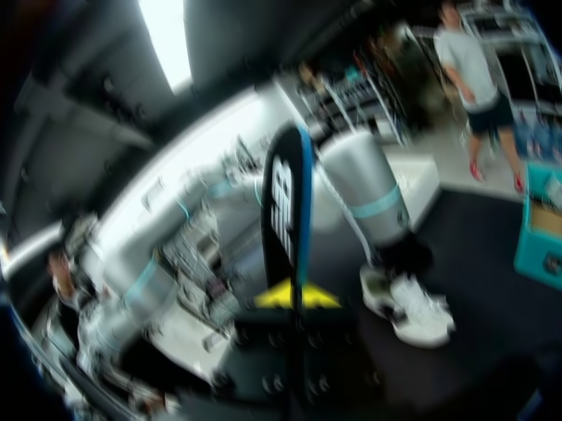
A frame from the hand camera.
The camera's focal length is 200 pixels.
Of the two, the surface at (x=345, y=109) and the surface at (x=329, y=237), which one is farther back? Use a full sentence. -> Between the surface at (x=345, y=109) and the surface at (x=329, y=237), the more distant from the lens is the surface at (x=345, y=109).
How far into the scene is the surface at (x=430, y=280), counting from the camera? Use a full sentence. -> The range from the camera to the surface at (x=430, y=280) is 1.3 feet.
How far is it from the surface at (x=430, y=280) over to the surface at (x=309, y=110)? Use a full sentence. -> Measured in 3D, the distance from the surface at (x=430, y=280) to the surface at (x=309, y=110) is 17.2 feet.
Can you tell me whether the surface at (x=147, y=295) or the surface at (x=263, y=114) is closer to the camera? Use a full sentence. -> Looking at the surface at (x=147, y=295) and the surface at (x=263, y=114), what sits nearer the lens is the surface at (x=147, y=295).
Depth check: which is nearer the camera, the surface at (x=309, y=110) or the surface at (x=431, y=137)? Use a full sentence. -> When the surface at (x=309, y=110) and the surface at (x=431, y=137) are compared by distance to the camera, the closer is the surface at (x=431, y=137).
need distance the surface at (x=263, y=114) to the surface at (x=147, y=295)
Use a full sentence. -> The surface at (x=263, y=114) and the surface at (x=147, y=295) sit about 16.6 feet from each other.
